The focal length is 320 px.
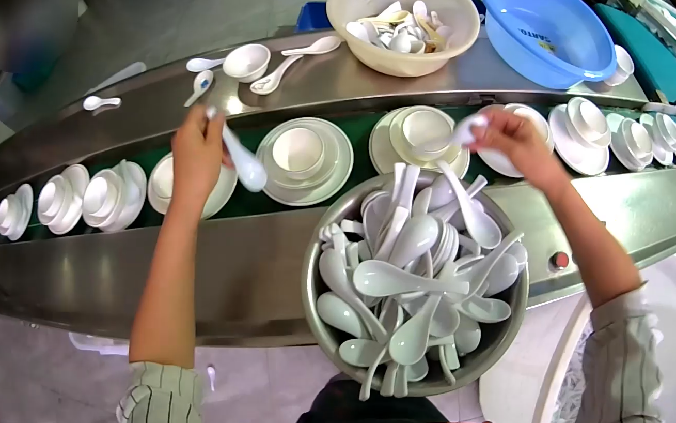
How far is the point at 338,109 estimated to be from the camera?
22.41 inches

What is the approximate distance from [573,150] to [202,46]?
6.747 feet

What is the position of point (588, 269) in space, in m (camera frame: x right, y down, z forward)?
(0.291, 0.069, 0.280)

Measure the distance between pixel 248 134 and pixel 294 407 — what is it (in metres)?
1.065

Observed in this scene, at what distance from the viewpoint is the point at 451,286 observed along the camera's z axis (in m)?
0.302

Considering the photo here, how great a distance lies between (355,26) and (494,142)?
38.4 centimetres

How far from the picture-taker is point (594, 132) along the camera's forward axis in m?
0.440

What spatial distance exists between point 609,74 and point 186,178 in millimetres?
773

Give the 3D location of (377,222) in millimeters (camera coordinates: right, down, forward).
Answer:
(46, 13, 374)

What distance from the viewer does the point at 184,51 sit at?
1.723 metres

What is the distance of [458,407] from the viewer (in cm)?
109.0

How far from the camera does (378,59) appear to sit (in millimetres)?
487

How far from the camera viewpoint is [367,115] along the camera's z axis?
569 millimetres

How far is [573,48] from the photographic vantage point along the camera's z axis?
0.515 m

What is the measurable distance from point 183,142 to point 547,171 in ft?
1.297

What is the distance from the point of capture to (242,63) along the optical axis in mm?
533

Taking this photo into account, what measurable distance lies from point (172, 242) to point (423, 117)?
1.340ft

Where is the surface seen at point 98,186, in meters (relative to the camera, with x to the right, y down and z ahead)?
(-0.438, -0.044, 0.460)
